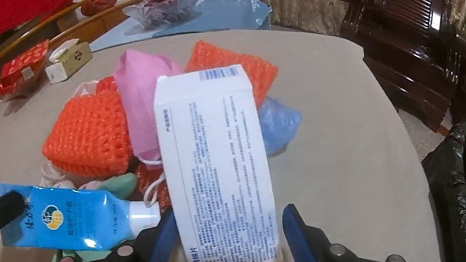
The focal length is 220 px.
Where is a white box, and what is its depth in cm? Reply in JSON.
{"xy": [216, 167], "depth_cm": 10.6}
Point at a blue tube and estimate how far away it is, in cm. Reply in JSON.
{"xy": [65, 219], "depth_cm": 11.1}
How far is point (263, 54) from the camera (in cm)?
33.3
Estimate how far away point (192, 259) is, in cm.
10.8
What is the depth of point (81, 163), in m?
0.136
